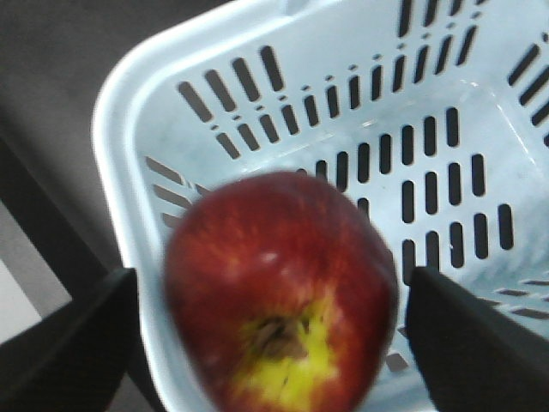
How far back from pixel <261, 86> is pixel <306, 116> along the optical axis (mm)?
58
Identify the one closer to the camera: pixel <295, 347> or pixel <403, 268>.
pixel <295, 347>
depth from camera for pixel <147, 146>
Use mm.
219
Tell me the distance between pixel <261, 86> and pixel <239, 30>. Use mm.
35
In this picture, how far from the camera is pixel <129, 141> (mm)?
202
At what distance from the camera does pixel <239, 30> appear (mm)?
207
